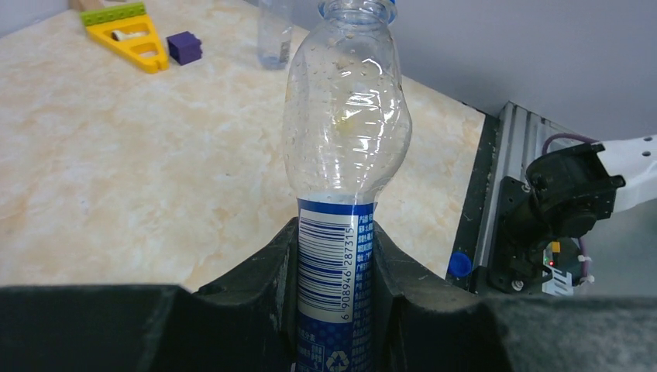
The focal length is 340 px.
Prompt: Quick one: depth of pixel (210, 255)? Answer in a sentence.
Response: Seen from the camera, pixel (210, 255) lies at a depth of 0.367 m.

Prompt: I'm trying to tell which is farther from the camera, pixel (583, 171) or pixel (578, 47). Answer in a sentence.
Response: Depth comparison of pixel (583, 171) and pixel (578, 47): the farther is pixel (578, 47).

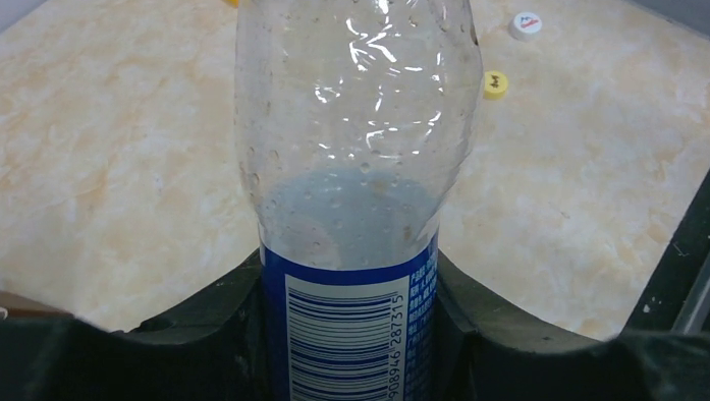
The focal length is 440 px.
Prompt: Quick one: depth of pixel (327, 255)? Answer in a sentence.
Response: Seen from the camera, pixel (327, 255) lies at a depth of 0.085 m.

Prompt: I'm trying to tell which is farther from the camera, pixel (255, 387) or pixel (28, 66). Answer in a sentence.
Response: Depth comparison of pixel (255, 387) and pixel (28, 66): the farther is pixel (28, 66).

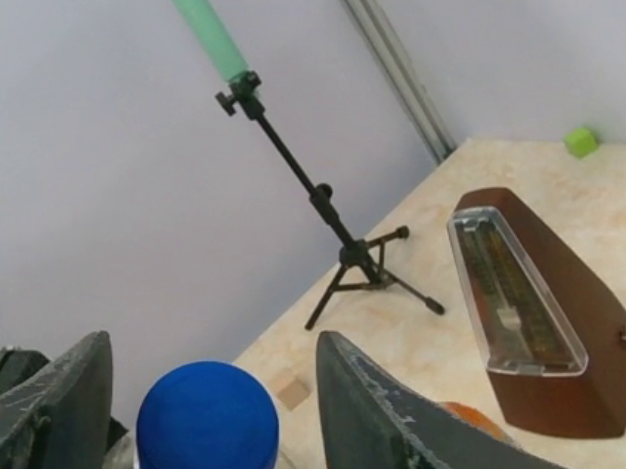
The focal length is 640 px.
Prompt: Quick one: depth of pixel (31, 202)? Answer in a sentence.
Response: Seen from the camera, pixel (31, 202) lies at a depth of 0.757 m.

Prompt: I'm trying to tell which is farther from the camera, pixel (614, 306) or pixel (306, 447). Answer in a sentence.
Response: Depth comparison of pixel (614, 306) and pixel (306, 447): the farther is pixel (614, 306).

